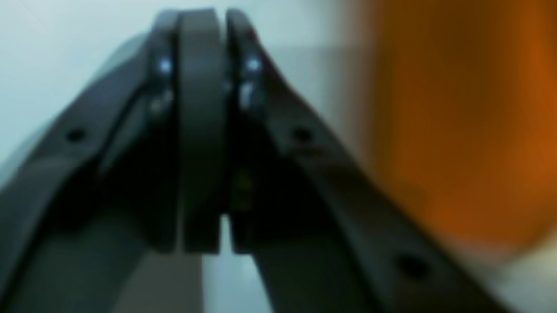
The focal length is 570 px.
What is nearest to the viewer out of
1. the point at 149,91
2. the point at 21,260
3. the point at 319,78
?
the point at 21,260

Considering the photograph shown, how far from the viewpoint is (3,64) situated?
0.112 metres

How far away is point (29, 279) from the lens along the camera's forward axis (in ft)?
0.206

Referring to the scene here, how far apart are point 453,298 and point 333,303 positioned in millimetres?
16

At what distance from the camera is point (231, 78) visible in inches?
3.91

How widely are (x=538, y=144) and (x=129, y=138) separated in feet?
0.361

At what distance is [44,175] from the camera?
74 mm

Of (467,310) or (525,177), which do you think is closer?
(467,310)

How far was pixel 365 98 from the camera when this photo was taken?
0.140 metres

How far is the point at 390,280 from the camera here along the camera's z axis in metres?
0.066

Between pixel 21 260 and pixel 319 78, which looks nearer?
pixel 21 260

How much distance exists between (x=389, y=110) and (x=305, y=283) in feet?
0.226

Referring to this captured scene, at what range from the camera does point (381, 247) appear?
0.229 ft

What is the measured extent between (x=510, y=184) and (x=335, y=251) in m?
0.094

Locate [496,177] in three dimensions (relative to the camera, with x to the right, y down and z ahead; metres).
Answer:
(0.053, 0.004, 0.152)

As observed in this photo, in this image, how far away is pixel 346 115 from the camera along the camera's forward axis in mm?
140

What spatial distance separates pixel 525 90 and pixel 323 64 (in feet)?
0.170

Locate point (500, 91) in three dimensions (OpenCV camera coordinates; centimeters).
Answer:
(5.3, -1.7, 14.7)

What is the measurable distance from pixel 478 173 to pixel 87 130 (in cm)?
10.3

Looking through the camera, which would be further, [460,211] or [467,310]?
[460,211]

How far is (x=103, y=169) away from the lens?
81 mm

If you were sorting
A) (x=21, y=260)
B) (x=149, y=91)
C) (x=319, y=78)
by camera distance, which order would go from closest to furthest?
(x=21, y=260) → (x=149, y=91) → (x=319, y=78)

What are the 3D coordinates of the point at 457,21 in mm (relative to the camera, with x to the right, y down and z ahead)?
(43, -33, 142)
